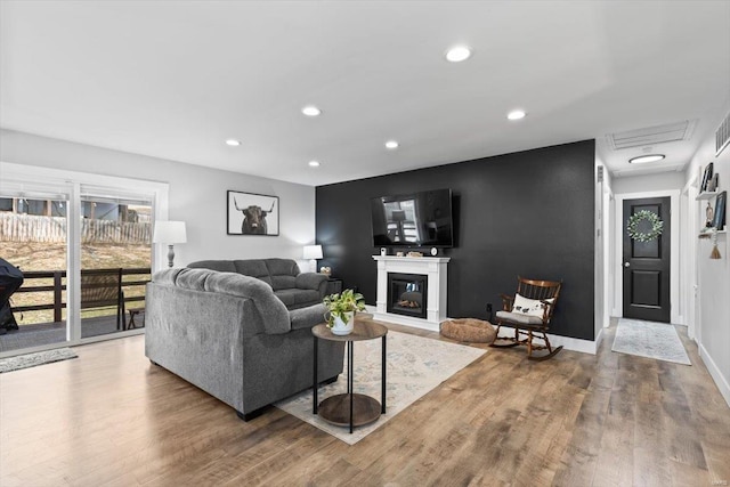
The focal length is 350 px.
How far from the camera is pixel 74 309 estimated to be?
4.33 m

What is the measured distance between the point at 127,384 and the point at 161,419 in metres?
0.88

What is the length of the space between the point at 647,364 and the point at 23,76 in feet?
20.3

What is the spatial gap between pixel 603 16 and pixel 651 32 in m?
0.39

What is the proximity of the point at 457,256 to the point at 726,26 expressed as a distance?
363 cm

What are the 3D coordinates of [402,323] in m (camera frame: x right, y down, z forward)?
(0.59, 1.27, 5.55)

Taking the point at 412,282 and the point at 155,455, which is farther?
the point at 412,282

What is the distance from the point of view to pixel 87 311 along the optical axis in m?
4.47

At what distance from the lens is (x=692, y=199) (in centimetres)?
473

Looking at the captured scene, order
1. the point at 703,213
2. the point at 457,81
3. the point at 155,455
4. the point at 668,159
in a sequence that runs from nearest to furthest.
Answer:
the point at 155,455 → the point at 457,81 → the point at 703,213 → the point at 668,159

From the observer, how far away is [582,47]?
217 centimetres

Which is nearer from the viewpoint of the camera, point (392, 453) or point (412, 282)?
point (392, 453)

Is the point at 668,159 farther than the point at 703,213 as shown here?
Yes

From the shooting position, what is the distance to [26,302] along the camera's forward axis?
4172 millimetres

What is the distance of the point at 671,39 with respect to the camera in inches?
82.0

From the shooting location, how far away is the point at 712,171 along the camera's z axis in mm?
3402

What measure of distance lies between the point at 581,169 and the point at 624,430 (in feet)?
9.45

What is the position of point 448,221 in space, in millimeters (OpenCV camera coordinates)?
(1244, -322, 5188)

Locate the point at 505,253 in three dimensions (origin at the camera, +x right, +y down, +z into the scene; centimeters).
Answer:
(192, 14, 476)

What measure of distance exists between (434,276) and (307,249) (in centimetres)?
271

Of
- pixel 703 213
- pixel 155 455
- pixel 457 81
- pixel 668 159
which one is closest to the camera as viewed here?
pixel 155 455

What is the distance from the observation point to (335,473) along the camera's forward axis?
6.17 ft

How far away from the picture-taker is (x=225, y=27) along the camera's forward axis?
203 centimetres
